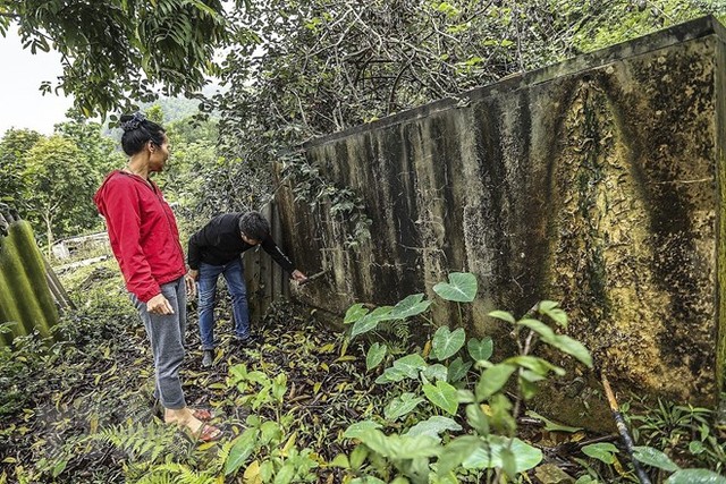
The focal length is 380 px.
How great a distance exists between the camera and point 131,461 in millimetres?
2248

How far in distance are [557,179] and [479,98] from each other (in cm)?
61

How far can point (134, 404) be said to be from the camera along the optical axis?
2836mm

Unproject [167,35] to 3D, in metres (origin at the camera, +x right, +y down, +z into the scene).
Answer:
(-1.54, -1.63, 2.96)

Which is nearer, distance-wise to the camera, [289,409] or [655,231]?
[655,231]

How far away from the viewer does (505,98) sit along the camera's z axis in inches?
75.0

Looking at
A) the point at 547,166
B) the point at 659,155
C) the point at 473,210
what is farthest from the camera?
the point at 473,210

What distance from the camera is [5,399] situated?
3.12m

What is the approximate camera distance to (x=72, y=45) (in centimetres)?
314

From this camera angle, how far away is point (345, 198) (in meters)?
2.95

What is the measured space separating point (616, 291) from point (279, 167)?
9.58 feet

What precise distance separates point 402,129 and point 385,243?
2.71ft

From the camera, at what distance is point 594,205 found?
1.71m

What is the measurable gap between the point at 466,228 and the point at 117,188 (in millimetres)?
2020

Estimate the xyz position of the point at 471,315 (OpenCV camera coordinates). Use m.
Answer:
(0.67, 0.46, 2.33)

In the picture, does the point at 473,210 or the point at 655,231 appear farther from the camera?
the point at 473,210

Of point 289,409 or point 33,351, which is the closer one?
point 289,409

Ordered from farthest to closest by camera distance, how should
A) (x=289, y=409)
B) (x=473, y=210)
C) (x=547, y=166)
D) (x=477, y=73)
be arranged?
1. (x=477, y=73)
2. (x=289, y=409)
3. (x=473, y=210)
4. (x=547, y=166)

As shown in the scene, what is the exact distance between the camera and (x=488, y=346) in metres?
2.13

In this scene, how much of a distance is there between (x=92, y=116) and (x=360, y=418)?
4.06m

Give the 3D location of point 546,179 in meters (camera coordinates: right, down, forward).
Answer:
(0.89, -0.30, 1.83)

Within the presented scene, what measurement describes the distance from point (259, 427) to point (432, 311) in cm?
141

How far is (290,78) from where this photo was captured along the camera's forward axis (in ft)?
12.3
